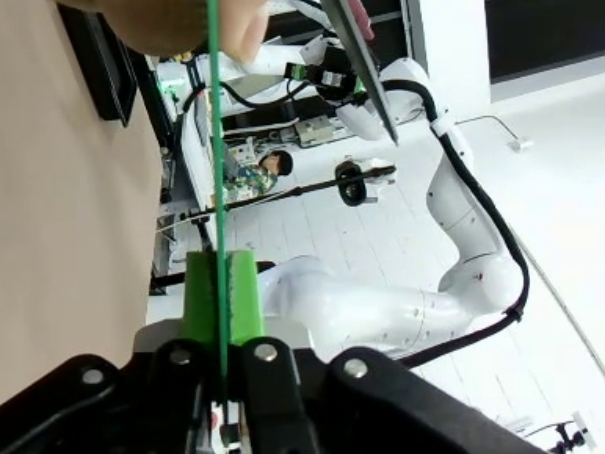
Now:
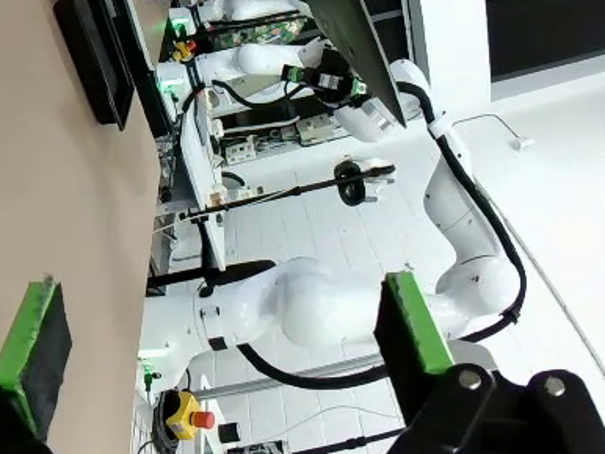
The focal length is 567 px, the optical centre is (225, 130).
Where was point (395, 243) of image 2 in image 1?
[396, 244]
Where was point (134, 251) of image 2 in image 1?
[138, 248]
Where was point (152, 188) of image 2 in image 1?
[155, 186]
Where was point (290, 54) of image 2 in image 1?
[292, 53]
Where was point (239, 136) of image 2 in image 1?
[238, 138]
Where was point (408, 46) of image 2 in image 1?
[407, 47]
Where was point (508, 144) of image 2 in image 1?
[507, 145]
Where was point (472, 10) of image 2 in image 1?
[471, 11]
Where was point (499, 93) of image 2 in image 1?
[498, 94]
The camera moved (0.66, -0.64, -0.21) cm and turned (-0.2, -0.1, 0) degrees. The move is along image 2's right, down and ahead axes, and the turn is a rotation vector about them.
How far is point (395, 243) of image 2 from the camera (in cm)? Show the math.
Same point in image 1: (396, 244)
Lens distortion: too large to triangulate
Depth by eye ≈ 393.9 cm
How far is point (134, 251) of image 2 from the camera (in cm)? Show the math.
Same point in image 1: (138, 248)
Lens distortion: small
With the camera's turn undone = (138, 248) rotated by (0.2, 0.1, 0) degrees = (139, 246)
Disparity in x = 139 − 134 = 5 px, too small to triangulate
Depth by eye ≈ 71.9 cm
